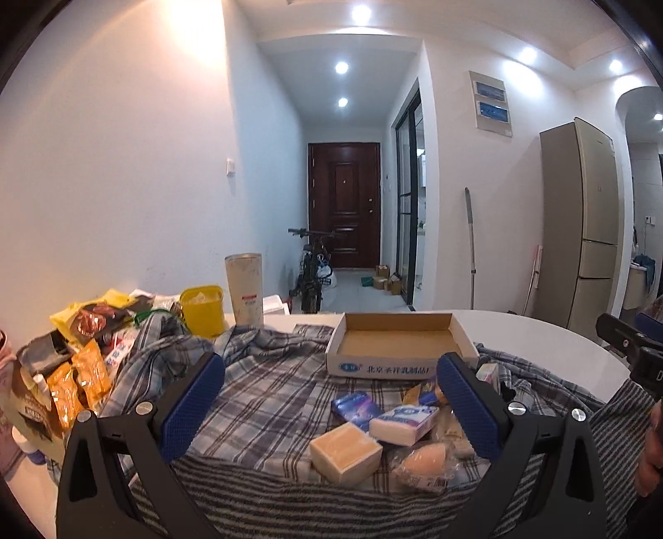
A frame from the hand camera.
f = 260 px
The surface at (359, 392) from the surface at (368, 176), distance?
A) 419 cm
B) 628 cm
A) 419 cm
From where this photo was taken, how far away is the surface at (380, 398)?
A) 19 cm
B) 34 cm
B) 34 cm
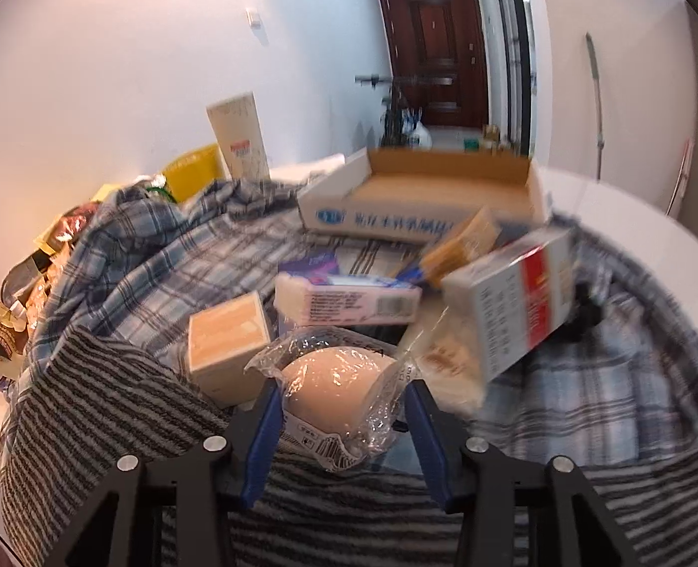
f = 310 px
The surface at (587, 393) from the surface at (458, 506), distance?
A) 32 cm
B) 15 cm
B) 15 cm
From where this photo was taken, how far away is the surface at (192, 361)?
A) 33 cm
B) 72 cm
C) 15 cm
C) 15 cm
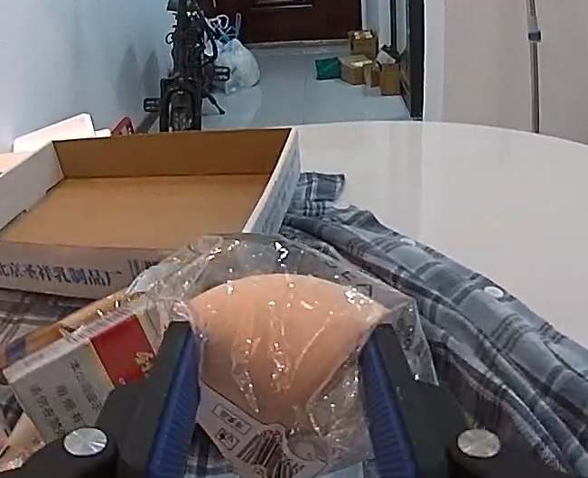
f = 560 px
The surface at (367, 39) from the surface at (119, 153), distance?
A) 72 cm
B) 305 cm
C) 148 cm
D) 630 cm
B) 305 cm
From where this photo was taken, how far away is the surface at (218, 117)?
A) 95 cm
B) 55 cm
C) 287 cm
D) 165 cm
C) 287 cm
